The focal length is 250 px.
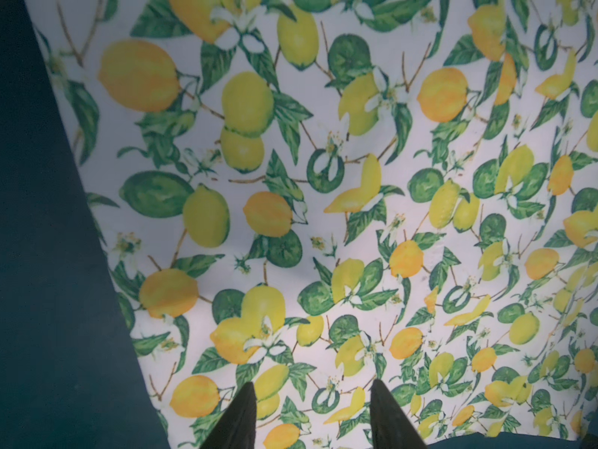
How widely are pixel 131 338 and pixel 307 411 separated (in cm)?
11.3

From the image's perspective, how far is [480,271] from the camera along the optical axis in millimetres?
155

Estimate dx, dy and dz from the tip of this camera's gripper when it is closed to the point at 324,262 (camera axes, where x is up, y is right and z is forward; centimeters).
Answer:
(3.2, 0.9, 4.7)

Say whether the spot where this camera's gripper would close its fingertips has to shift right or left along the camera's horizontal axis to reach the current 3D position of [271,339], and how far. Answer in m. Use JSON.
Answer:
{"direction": "left", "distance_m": 0.022}

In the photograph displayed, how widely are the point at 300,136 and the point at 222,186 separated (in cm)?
4.3

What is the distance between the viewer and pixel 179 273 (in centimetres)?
12.6

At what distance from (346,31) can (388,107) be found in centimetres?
3.8

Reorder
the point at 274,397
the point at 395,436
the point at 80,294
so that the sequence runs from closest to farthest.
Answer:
the point at 395,436
the point at 80,294
the point at 274,397

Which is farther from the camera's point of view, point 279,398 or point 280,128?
point 279,398

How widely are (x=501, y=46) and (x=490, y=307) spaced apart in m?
0.15

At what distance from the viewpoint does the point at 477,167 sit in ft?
0.48

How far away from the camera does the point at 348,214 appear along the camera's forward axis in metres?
0.14

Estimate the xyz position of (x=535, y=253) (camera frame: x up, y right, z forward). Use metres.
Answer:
(-0.020, 0.177, 0.176)

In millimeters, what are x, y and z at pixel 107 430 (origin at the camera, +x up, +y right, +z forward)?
(-105, -104, 141)

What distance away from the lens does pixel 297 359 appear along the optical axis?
152mm

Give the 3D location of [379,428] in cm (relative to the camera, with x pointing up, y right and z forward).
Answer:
(-6.1, 2.6, 7.8)

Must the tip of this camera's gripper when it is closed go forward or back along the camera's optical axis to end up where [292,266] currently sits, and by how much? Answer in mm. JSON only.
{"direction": "forward", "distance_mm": 44}

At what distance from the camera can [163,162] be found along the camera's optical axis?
0.372ft

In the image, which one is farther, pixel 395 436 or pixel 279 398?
pixel 279 398

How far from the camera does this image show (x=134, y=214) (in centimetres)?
11.6

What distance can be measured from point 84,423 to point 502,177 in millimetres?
274

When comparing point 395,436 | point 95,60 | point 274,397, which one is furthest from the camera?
point 274,397

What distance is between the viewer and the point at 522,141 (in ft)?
0.49

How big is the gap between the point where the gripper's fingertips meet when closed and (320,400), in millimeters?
86

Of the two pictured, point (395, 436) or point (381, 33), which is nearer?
point (395, 436)

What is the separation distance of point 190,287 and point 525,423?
0.31 metres

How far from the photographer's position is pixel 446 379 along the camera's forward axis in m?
0.17
